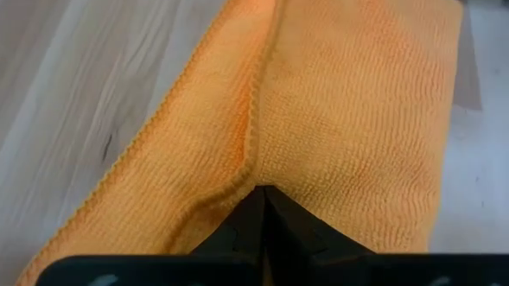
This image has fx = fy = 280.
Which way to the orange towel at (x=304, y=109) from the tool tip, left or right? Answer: My answer: right.
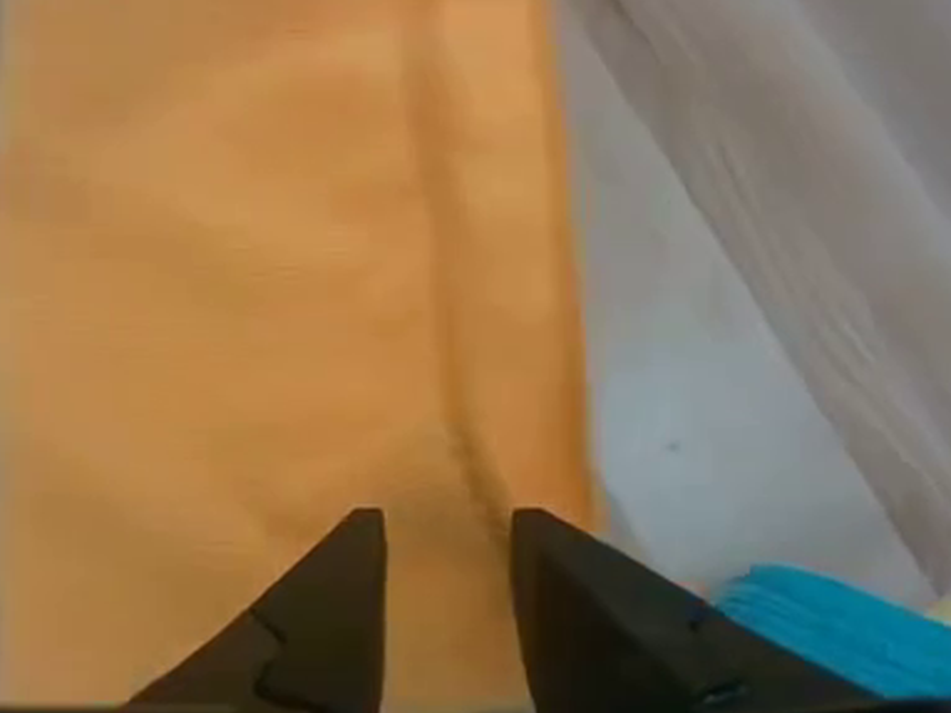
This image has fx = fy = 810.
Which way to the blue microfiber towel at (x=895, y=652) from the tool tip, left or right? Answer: My answer: right.
